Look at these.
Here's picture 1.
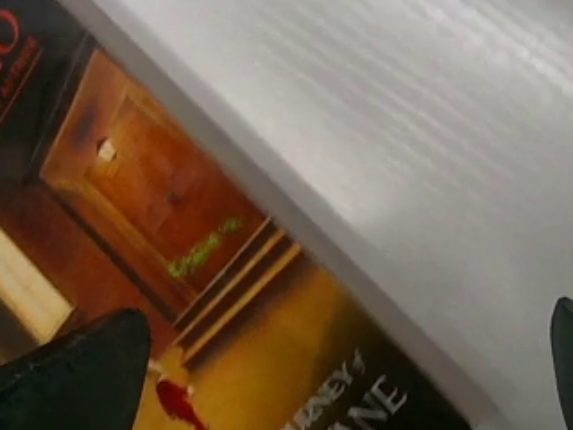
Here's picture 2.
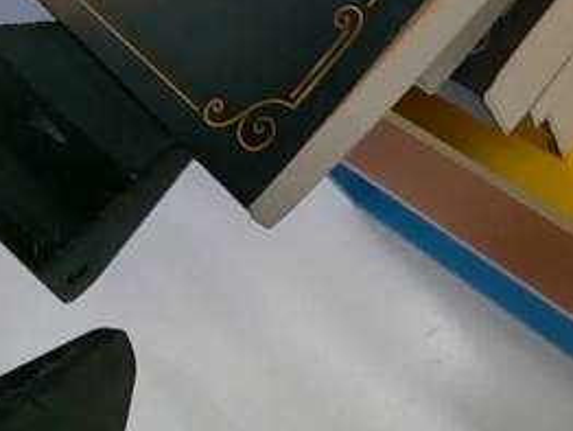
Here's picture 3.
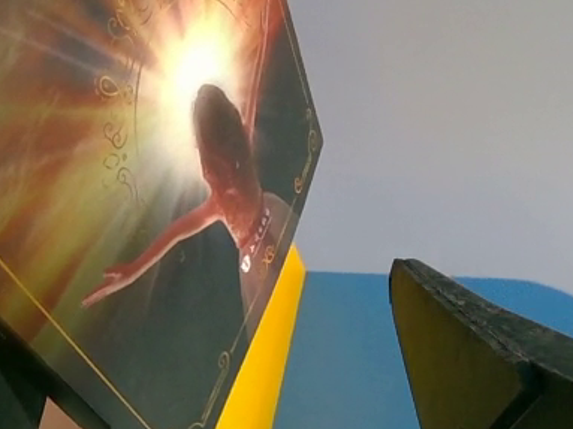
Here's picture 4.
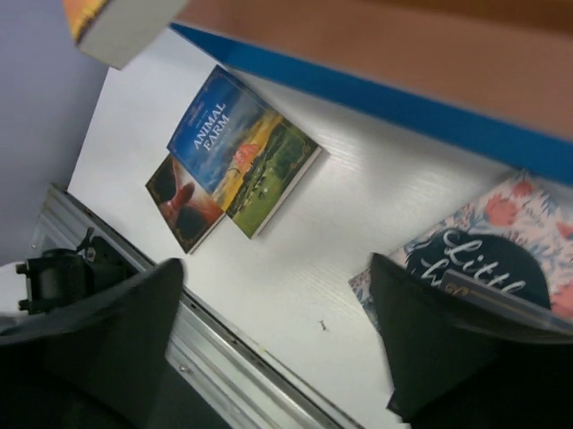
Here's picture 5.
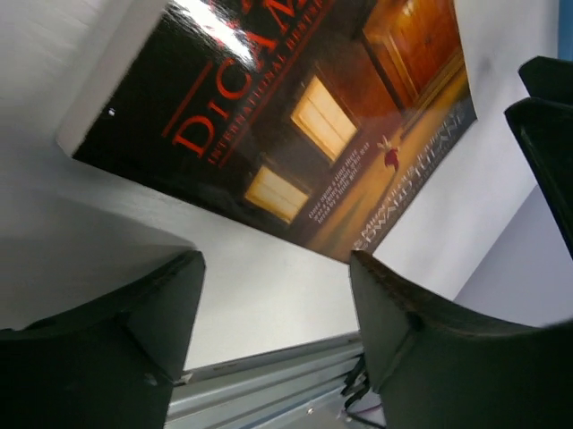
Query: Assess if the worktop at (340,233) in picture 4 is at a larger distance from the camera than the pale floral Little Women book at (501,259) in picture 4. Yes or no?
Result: yes
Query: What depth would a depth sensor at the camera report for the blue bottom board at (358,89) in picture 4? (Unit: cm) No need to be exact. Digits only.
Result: 40
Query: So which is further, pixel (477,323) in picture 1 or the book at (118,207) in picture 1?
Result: book at (118,207) in picture 1
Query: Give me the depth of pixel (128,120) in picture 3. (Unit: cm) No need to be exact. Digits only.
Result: 12
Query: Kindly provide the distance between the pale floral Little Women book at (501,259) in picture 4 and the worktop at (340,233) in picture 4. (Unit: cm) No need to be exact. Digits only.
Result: 16
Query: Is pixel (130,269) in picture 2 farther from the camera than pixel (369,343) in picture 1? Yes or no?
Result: yes
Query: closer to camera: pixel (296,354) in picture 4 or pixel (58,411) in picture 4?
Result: pixel (58,411) in picture 4
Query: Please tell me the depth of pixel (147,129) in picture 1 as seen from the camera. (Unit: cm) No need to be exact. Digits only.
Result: 20
